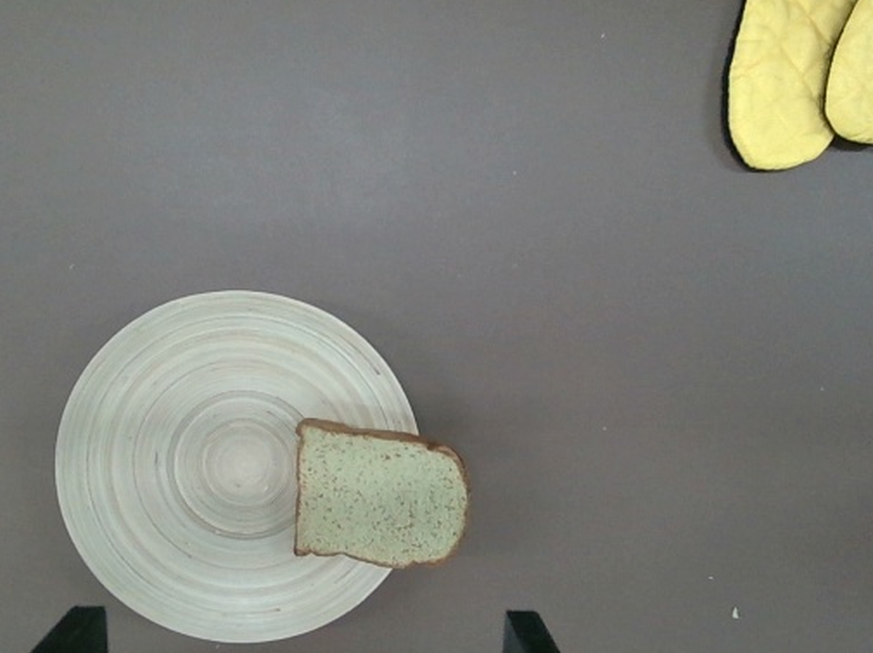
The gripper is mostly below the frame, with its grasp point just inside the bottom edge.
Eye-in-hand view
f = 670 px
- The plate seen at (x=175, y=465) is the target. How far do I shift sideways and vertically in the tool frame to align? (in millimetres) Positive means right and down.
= -139, 54
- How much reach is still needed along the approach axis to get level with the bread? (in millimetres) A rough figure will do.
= 368
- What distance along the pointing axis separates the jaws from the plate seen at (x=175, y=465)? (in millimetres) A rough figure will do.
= 399
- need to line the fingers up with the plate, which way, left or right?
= left
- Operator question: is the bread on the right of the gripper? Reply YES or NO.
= YES.
